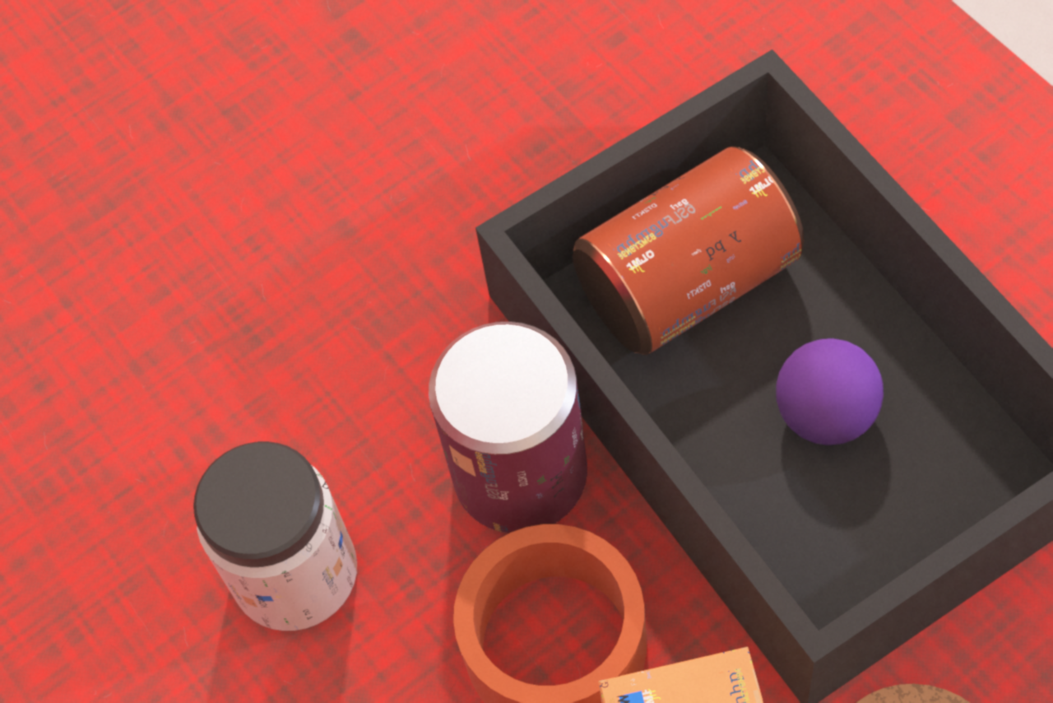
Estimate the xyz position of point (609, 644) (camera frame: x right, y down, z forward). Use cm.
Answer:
(4.4, 15.3, 97.6)

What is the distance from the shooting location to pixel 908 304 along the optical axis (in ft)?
3.450

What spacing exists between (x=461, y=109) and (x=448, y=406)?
0.922 ft

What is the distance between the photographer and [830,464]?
1.010 m

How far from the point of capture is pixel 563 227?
1.047 m

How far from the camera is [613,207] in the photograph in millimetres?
1061

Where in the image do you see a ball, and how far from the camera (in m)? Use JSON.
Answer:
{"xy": [829, 392], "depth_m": 0.971}

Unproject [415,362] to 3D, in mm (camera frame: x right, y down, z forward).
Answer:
(-63, 6, 1064)

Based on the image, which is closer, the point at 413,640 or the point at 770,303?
the point at 413,640

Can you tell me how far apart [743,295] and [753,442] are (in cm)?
9.3

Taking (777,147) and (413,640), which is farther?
(777,147)

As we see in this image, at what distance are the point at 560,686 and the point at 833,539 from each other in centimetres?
17.5

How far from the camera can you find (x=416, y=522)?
1.017 m

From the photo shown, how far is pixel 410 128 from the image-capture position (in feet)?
3.745

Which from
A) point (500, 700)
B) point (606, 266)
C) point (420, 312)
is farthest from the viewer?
point (420, 312)

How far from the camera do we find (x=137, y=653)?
0.995m

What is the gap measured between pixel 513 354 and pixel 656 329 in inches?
4.06

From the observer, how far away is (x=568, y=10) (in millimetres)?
1174
